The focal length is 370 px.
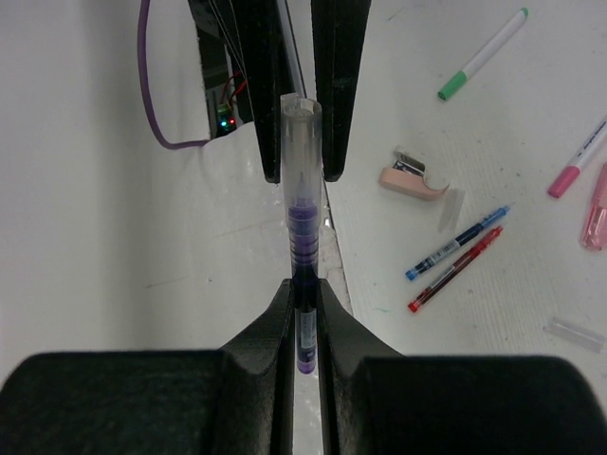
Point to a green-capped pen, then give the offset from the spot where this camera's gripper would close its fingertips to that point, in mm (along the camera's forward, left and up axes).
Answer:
(483, 56), offset (236, -181, 203)

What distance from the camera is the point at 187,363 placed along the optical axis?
3.4 cm

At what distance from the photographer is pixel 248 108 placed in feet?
1.48

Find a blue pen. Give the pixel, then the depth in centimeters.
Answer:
[457, 243], 35.5 centimeters

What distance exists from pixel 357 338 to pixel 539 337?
1.031 feet

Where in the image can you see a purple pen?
(302, 238)

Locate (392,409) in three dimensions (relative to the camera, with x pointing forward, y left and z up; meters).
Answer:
(0.032, -0.007, -0.015)

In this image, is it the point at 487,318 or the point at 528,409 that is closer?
the point at 528,409

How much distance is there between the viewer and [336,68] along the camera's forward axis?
0.257 ft

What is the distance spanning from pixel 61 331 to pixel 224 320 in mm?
224

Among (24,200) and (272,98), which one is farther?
(24,200)

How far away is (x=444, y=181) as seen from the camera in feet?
1.15

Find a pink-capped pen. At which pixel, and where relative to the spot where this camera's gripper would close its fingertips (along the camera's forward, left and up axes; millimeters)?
[578, 156], offset (194, -250, 89)

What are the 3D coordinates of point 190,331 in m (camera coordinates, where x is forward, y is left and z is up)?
(0.410, 0.133, -0.108)

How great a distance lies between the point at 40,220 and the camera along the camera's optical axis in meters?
0.50

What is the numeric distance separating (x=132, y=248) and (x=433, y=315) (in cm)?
35.4

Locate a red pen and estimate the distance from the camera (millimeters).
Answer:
(454,270), 354 millimeters

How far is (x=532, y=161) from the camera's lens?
357mm

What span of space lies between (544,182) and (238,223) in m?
0.31

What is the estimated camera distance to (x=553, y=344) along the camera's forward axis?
324 millimetres

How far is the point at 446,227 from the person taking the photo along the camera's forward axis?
0.37m

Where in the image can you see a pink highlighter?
(597,213)

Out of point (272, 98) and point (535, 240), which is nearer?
point (272, 98)
